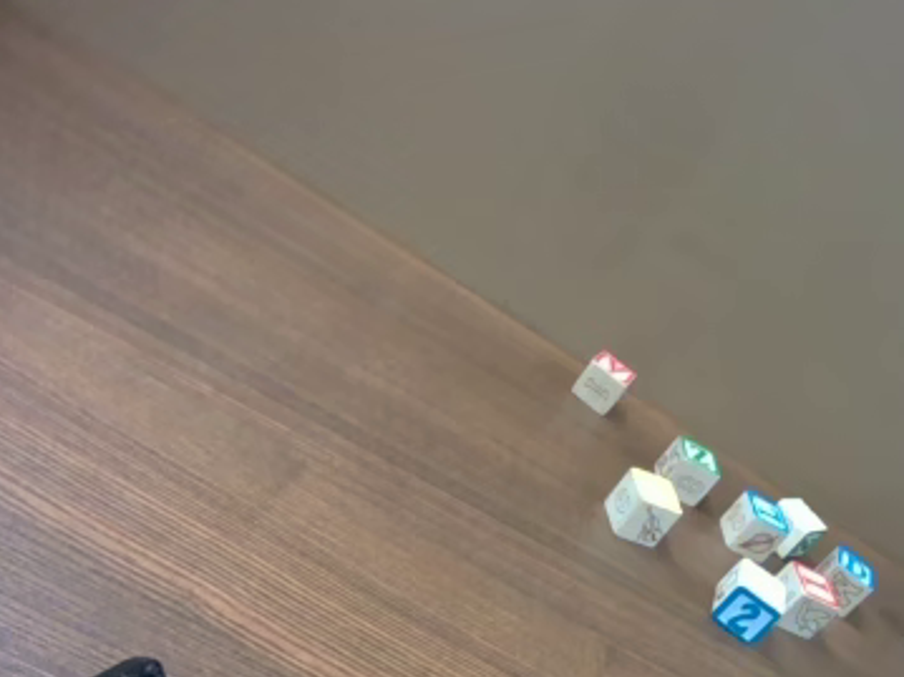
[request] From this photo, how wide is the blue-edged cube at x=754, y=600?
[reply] approximately 3.8 centimetres
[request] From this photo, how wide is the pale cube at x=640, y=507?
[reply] approximately 3.7 centimetres
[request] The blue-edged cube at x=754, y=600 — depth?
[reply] approximately 45.0 centimetres
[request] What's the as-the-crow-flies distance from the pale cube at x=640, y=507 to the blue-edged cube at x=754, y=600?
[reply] approximately 8.0 centimetres
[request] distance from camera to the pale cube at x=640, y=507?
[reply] approximately 46.4 centimetres
